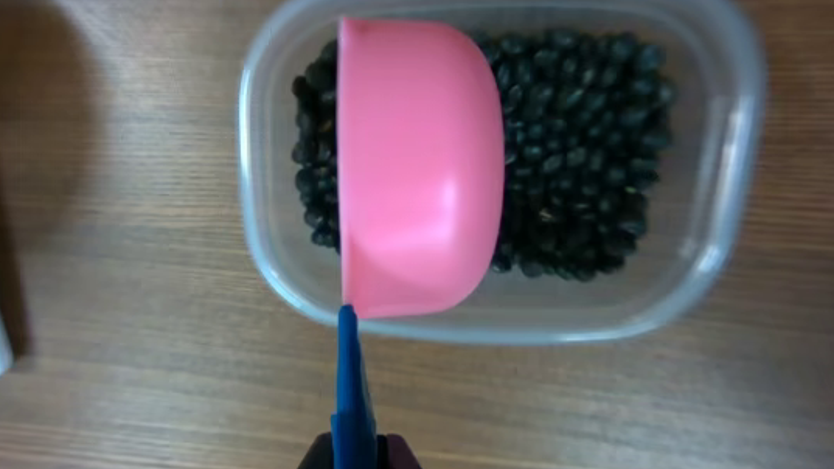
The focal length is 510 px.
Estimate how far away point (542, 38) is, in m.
0.180
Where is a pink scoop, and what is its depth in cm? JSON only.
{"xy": [421, 173], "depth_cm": 11.4}
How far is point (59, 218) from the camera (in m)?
0.266
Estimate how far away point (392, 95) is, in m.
0.115
